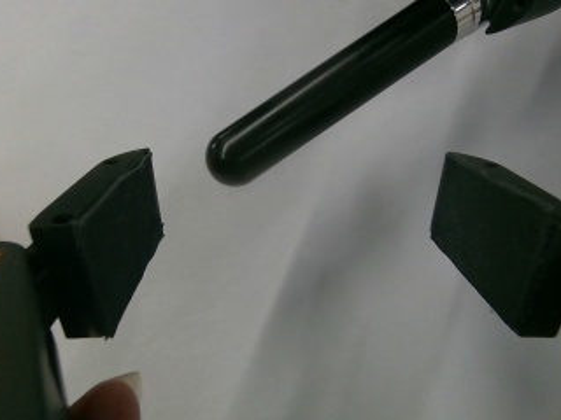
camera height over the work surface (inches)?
5.6 inches
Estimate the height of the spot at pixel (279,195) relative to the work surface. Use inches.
0.0 inches
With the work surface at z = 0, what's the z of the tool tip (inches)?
1.9 inches
